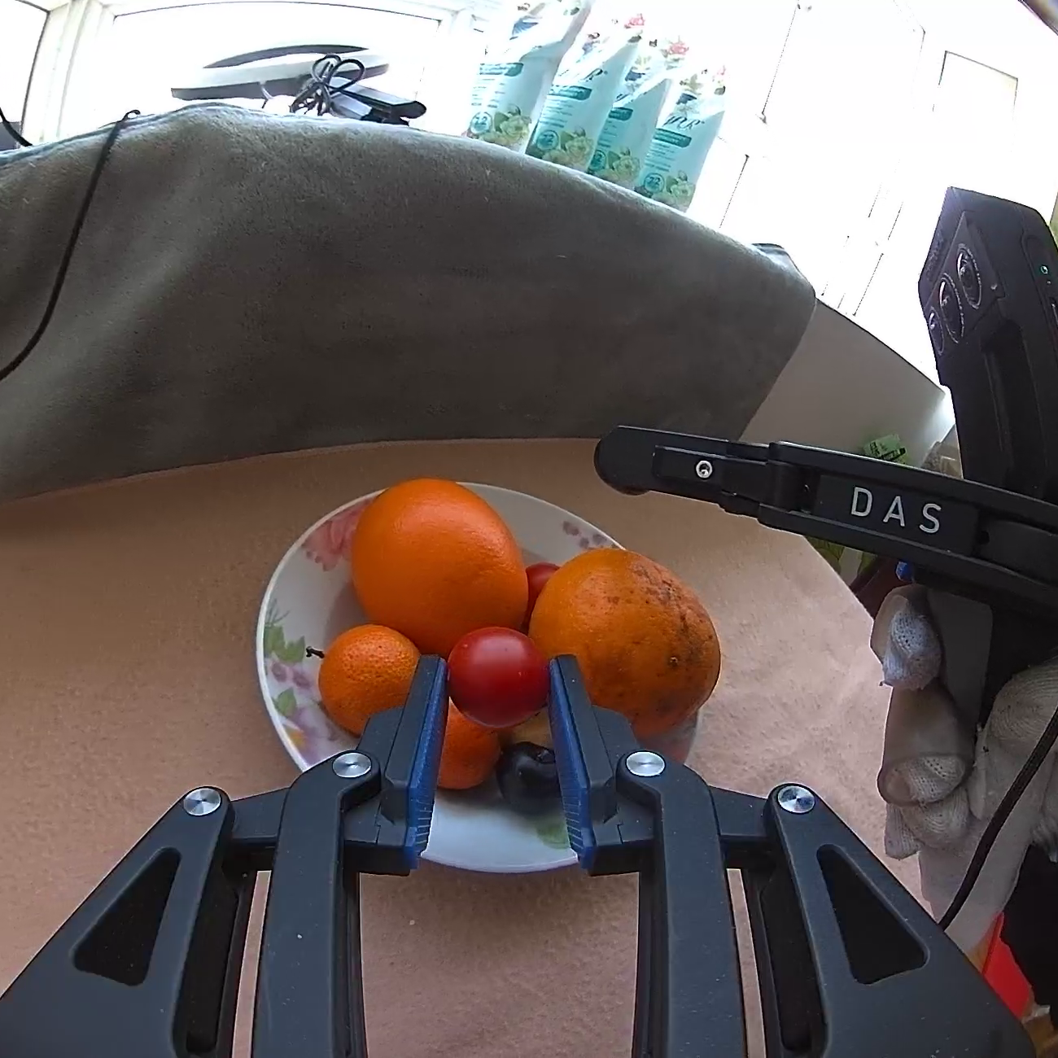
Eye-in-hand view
Determine the physical width of the red cherry tomato near (496, 666). No need to be exact.
1 inch
Taking depth into account, what's the distance between the grey blanket-covered backrest near (274, 284) and the dark fruit near (528, 769)? No need to be exact.
8 inches
